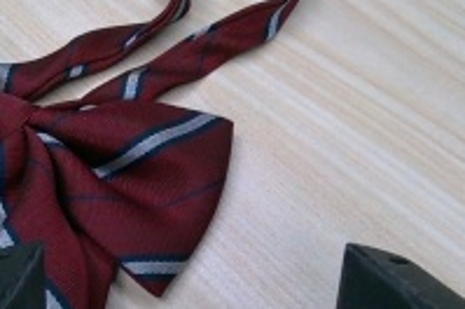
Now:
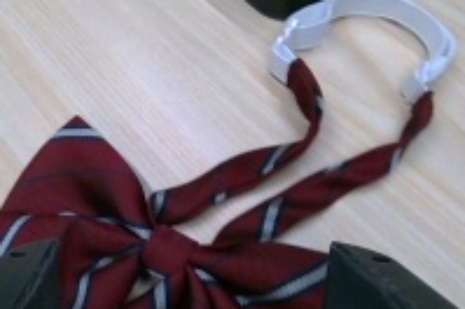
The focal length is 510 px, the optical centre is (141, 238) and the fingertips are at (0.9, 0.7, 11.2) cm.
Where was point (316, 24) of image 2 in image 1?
out of view
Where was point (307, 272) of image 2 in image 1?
[168, 127]
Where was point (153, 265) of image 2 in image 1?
out of view
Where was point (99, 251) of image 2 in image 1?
out of view
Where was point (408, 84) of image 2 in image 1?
out of view
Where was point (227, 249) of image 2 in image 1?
[75, 108]
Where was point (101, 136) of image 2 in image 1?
out of view
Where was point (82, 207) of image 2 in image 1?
out of view
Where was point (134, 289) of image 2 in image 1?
out of view
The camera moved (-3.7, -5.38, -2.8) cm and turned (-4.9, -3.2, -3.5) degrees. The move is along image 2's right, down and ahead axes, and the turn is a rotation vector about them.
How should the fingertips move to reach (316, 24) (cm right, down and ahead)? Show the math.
Same point in image 1: out of view, so can't triangulate
Depth ~ 20.7 cm
Right of the camera = (x - centre x) * depth / focal length = (316 - 141) * 20.7 / 510 = 7.1 cm
Down from the camera = (y - centre y) * depth / focal length = (24 - 238) * 20.7 / 510 = -8.7 cm
From the fingertips = (right, down, depth) - fingertips = (7.1, -8.7, 20.7) - (0.9, 0.7, 11.2) = (6.2, -9.4, 9.5) cm
Between the fingers? no
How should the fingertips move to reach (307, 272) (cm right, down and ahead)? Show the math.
Same point in image 1: (168, 127)
Lens distortion: small
With the camera's turn undone = (168, 127) rotated by (4.9, 3.2, 3.5) degrees = (206, 82)
Shift in y = 82 - 272 = -190 px
Pixels from centre = 82 - 238 = -156 px
Depth = (focal length * move down - pixels from centre * move ahead) / shift = (510 * (-5.38) - (-156) * (-2.8)) / (-190) = (-2743.8 - 436.8) / (-190) = -3180.6 / (-190) = 16.7 cm
Right of the camera = (x - centre x) * depth / focal length = (307 - 141) * 16.7 / 510 = 5.4 cm
Down from the camera = (y - centre y) * depth / focal length = (272 - 238) * 16.7 / 510 = 1.1 cm
From the fingertips = (right, down, depth) - fingertips = (5.4, 1.1, 16.7) - (0.9, 0.7, 11.2) = (4.5, 0.4, 5.5) cm
Between the fingers? no
